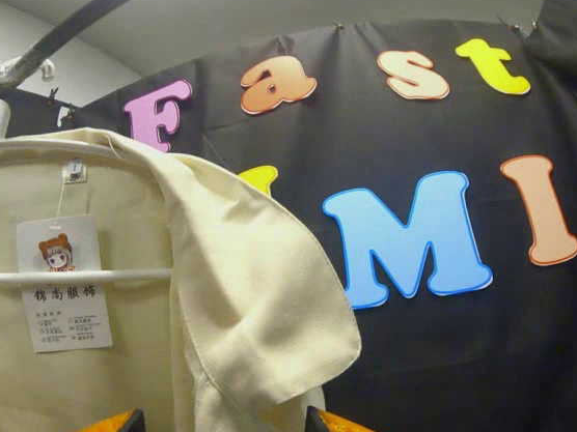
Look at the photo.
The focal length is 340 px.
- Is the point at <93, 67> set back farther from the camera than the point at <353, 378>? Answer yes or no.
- yes
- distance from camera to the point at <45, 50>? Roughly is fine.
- Looks like 0.15 m.
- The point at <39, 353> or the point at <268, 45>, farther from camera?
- The point at <268, 45> is the farther one.
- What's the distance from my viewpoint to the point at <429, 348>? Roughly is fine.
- About 0.59 m from the camera.
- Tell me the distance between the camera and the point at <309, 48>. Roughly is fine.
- 0.92 m.
